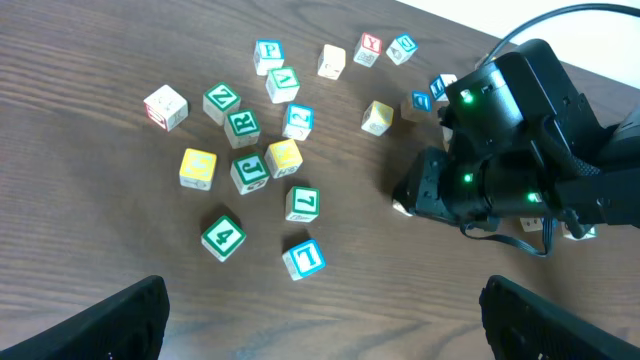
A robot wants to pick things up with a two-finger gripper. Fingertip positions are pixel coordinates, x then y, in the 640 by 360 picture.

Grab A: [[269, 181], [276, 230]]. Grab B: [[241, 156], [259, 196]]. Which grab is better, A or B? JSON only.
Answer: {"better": "B", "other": "finger_hits_object"}

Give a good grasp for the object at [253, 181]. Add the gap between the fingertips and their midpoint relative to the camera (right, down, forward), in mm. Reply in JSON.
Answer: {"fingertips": [[245, 153], [252, 201]], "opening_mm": 57, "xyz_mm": [-82, -4, 360]}

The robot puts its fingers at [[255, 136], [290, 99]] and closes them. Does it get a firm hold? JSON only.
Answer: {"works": false, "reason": "finger_hits_object"}

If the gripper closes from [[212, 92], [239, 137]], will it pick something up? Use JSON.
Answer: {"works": false, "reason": "finger_hits_object"}

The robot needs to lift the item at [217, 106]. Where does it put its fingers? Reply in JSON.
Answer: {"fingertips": [[208, 140], [253, 103]]}

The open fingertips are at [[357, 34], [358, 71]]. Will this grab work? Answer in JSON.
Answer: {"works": true}

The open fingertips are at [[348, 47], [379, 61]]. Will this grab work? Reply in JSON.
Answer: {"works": true}

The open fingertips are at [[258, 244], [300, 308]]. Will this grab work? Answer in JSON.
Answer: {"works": false, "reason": "slips"}

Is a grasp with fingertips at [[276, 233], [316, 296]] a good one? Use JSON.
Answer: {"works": true}

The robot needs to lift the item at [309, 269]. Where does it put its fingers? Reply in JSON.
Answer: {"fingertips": [[283, 287], [317, 238]]}

